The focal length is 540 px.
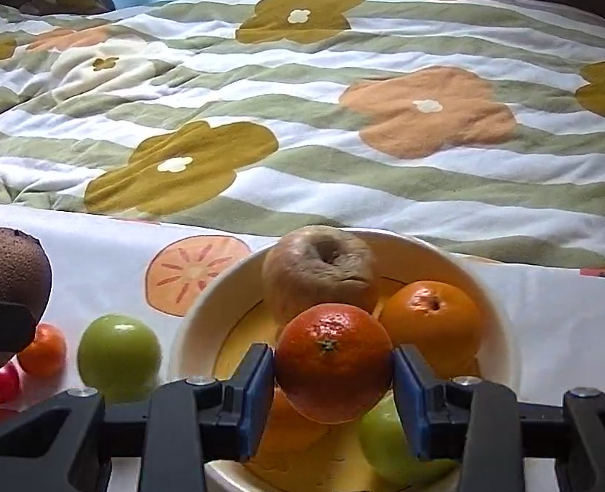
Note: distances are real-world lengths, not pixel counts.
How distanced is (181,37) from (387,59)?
49.9 centimetres

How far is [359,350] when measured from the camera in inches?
5.12

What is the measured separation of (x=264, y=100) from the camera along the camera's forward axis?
2.991 feet

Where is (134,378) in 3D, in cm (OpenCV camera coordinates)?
(-10.1, 7.9, 30.7)

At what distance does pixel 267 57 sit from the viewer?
103.9cm

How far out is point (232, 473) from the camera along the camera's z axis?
257 mm

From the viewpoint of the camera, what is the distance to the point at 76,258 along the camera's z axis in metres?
0.428

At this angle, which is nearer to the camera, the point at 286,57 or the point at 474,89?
the point at 474,89

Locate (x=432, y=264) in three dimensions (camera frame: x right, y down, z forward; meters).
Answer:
(0.083, 0.012, 0.343)

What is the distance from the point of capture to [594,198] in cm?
64.8

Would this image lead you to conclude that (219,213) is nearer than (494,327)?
No

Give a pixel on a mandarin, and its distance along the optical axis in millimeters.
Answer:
[335,354], 129 millimeters

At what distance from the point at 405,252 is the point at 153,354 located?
0.569ft

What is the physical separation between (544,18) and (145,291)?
1064 millimetres

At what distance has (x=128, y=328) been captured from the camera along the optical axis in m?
0.314

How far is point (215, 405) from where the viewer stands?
0.106 m

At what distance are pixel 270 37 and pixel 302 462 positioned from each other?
1.004 m

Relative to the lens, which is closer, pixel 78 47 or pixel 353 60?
pixel 353 60

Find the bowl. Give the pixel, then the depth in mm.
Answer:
(497,340), 296 mm
